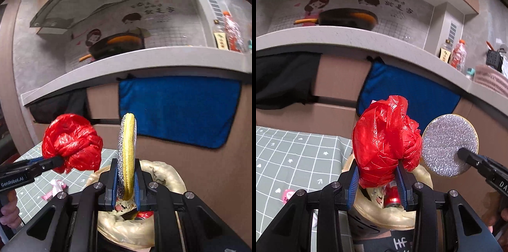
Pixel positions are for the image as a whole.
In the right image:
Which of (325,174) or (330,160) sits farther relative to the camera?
(330,160)

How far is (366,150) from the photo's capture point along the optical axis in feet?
0.305

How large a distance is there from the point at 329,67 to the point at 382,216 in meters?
0.387

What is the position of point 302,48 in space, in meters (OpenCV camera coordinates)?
(-0.224, -0.228, 0.230)

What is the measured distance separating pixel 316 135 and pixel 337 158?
0.413ft

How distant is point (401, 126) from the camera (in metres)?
0.099

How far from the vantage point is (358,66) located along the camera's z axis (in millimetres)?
302

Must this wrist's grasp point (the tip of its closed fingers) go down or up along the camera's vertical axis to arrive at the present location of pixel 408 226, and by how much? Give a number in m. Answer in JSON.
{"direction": "down", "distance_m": 0.167}

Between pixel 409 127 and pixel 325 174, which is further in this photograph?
pixel 325 174

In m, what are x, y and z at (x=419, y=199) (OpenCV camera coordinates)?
(0.024, 0.045, 0.062)

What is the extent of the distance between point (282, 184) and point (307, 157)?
11.5cm

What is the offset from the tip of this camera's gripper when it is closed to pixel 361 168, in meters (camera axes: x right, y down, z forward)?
(-0.011, -0.004, -0.034)

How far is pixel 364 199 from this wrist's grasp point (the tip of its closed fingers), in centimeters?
13.3

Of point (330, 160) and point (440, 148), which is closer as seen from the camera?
point (440, 148)

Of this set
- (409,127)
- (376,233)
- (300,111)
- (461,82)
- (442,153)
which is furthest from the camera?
(461,82)

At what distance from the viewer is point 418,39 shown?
73.7 centimetres

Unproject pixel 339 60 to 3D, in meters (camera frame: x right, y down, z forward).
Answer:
(-0.117, -0.185, 0.282)

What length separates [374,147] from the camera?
93 mm

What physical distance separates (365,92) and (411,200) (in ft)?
1.024

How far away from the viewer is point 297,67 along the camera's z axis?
243 mm

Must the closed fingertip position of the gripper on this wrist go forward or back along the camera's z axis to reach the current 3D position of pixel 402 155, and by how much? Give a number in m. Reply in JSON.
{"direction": "back", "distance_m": 0.031}

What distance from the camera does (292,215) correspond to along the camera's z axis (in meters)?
0.039

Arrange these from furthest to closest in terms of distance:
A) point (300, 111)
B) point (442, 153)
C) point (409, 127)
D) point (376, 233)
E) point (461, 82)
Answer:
point (461, 82) → point (300, 111) → point (376, 233) → point (442, 153) → point (409, 127)

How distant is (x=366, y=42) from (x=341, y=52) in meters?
0.077

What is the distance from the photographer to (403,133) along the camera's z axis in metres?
0.113

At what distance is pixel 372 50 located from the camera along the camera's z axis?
274 millimetres

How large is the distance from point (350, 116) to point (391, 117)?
0.974ft
